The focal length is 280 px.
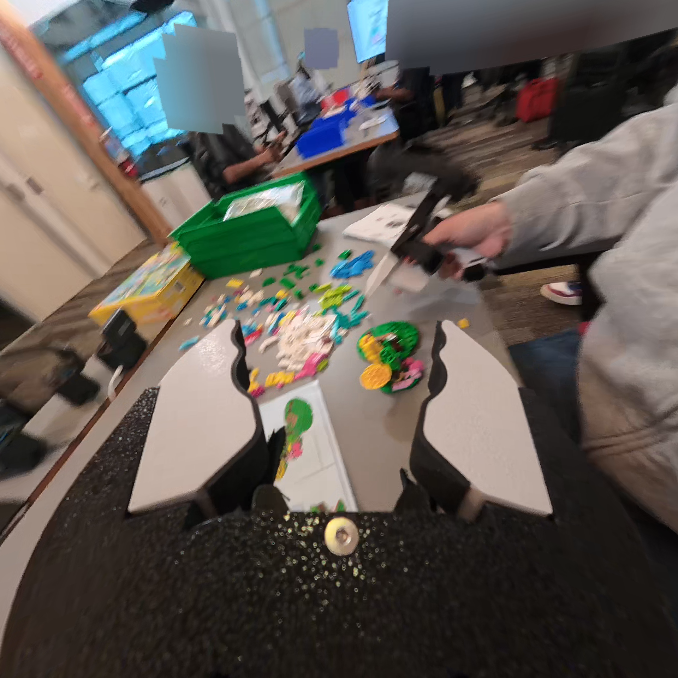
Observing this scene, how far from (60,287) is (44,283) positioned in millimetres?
149

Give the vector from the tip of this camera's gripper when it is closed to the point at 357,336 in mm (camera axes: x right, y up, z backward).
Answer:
(26, -6, -254)

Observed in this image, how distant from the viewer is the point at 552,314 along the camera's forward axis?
1212mm

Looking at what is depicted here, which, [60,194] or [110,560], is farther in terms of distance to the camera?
[60,194]

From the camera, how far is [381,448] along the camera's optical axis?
27.3cm

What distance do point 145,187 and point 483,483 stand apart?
16.857 ft

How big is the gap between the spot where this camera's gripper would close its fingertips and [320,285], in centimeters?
39.5

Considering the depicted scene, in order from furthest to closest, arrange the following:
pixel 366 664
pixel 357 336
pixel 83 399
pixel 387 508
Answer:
pixel 83 399
pixel 357 336
pixel 387 508
pixel 366 664

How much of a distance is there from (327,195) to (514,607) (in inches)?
88.73

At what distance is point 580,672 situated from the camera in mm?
37

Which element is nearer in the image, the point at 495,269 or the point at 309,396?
the point at 309,396

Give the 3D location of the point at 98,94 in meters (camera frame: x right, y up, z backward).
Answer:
(-3.710, 3.776, -4.386)

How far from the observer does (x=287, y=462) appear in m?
0.291

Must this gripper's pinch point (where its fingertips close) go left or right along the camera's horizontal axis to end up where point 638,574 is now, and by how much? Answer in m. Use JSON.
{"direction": "right", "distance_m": 0.051}

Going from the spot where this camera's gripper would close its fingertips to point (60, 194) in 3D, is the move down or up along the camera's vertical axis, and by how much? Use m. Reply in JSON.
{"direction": "up", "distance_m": 1.822}

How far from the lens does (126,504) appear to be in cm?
5.7

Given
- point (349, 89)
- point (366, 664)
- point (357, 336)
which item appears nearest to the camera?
point (366, 664)

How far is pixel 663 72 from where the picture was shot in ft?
6.089

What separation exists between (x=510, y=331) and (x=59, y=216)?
4985mm

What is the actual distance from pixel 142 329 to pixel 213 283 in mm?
182

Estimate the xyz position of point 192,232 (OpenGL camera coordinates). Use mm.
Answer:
(-314, 229, -611)

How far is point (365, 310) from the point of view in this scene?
0.433 m

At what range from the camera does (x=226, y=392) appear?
84 mm

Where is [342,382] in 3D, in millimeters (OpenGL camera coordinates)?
(5, -53, -346)

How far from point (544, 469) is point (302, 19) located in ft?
24.695

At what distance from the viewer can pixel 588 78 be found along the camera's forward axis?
1873 mm

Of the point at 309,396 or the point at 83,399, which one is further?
the point at 83,399
